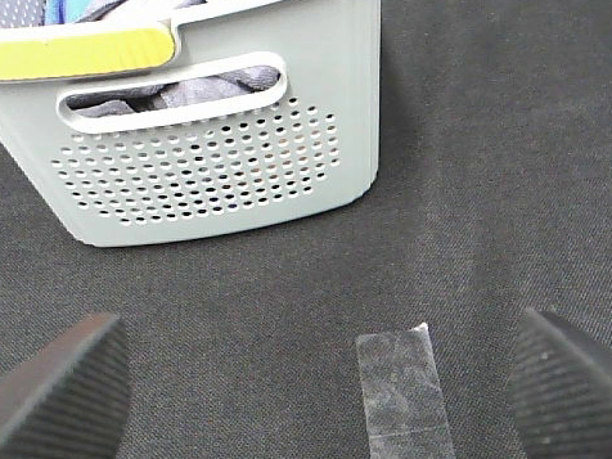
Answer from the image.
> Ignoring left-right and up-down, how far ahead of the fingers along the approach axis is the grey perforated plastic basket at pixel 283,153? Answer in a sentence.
Moving straight along its axis, the tool tip reaches the level of the grey perforated plastic basket at pixel 283,153 after 27.7 cm.
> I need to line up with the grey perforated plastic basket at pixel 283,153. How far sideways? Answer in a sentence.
The off-center distance of the grey perforated plastic basket at pixel 283,153 from the gripper centerline is 1.8 cm left.
